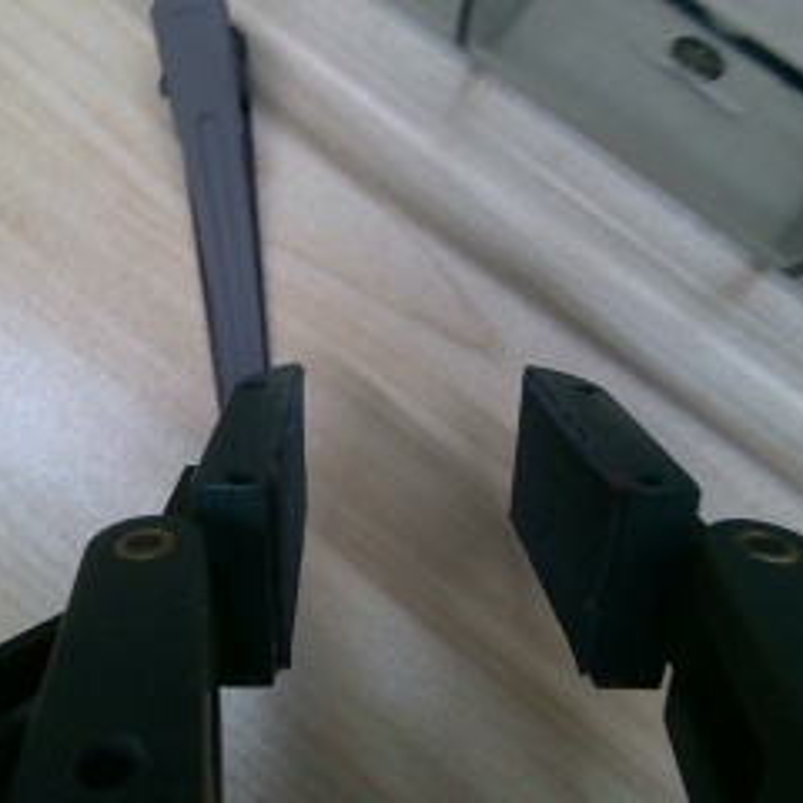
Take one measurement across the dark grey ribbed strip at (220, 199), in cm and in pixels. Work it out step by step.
Real span ~ 1.1 cm
Edge pixels: (187, 204), (257, 194)
Span in the image = sqrt((257 - 187)**2 + (204 - 194)**2) = 71 px
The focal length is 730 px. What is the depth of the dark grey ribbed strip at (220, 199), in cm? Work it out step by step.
Depth = focal length * real span / span in the image = 730 * 1.1 / 71 = 11.3 cm
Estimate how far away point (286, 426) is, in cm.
8.2
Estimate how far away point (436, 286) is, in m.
0.12
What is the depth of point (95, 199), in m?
0.12
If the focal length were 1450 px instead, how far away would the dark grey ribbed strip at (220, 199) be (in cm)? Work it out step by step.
Depth = focal length * real span / span in the image = 1450 * 1.1 / 71 = 22.5 cm
